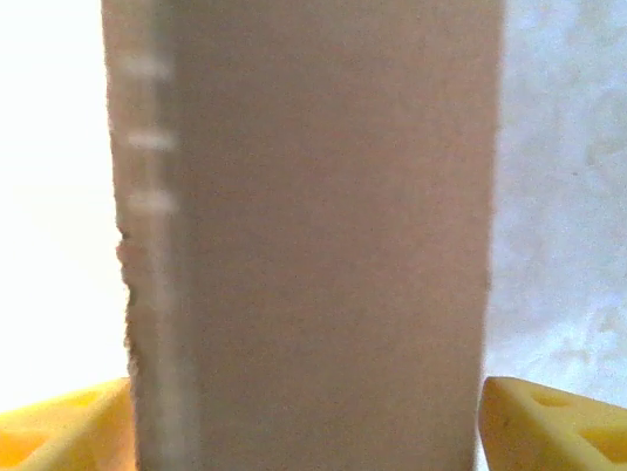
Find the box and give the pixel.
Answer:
(308,210)

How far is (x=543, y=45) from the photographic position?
20.7 cm

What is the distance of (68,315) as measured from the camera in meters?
0.211

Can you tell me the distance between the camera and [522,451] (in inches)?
3.08

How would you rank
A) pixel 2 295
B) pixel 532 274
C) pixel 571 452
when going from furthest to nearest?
pixel 532 274 > pixel 2 295 > pixel 571 452

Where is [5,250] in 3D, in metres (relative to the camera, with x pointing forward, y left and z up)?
(0.203, 0.137, -0.006)

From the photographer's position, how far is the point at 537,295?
230 mm

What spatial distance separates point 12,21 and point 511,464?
0.755 feet

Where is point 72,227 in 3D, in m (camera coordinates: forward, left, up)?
(0.204, 0.108, 0.003)

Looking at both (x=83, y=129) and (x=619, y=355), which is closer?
(x=83, y=129)

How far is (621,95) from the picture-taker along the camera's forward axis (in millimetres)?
214

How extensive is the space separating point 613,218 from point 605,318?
0.170 feet

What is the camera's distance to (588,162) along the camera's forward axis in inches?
8.63

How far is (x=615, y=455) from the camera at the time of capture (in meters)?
0.072

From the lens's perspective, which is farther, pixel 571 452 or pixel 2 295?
pixel 2 295

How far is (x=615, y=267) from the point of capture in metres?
0.231

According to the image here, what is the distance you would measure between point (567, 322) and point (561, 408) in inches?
7.11

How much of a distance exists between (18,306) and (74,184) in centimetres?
6.3
